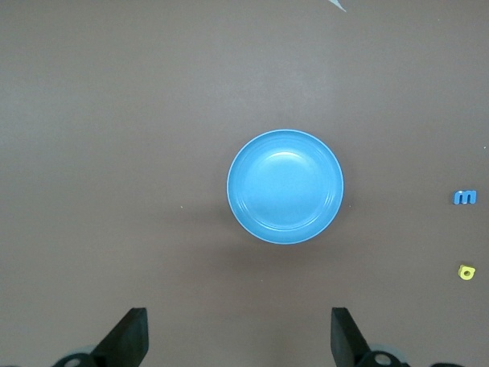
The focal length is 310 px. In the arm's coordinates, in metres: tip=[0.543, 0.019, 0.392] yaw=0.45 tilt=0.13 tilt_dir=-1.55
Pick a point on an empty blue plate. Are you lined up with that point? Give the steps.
Empty blue plate: at (285, 187)
Where the gripper would land: (266, 185)
Offset right in the image: about 0.034 m
Offset up in the image: about -0.002 m
Image right, in the arm's axes = (cos(yaw), sin(yaw)) = (cos(0.45), sin(0.45)) = (0.900, 0.435)
Image up, in the arm's axes = (-sin(yaw), cos(yaw)) = (-0.435, 0.900)
Move = offset right * image right + offset up * image up = 0.034 * (0.900, 0.435) + (-0.002) * (-0.435, 0.900) = (0.031, 0.013) m
New position = tip + move = (0.543, 0.019) + (0.031, 0.013) = (0.574, 0.032) m
Length of the move = sqrt(0.031^2 + 0.013^2) = 0.034 m
Lined up (within 0.02 m)? 0.034 >= 0.02, so no
